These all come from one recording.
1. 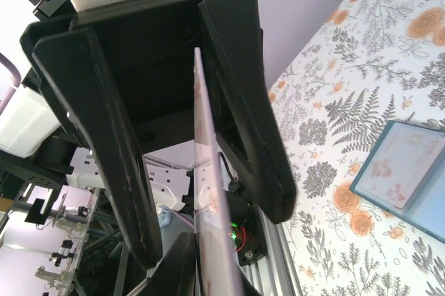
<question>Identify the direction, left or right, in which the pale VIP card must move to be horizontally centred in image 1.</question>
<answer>Left</answer>
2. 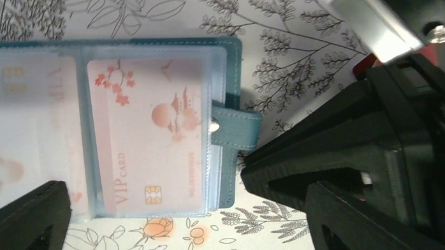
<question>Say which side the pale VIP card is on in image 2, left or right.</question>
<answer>Left</answer>
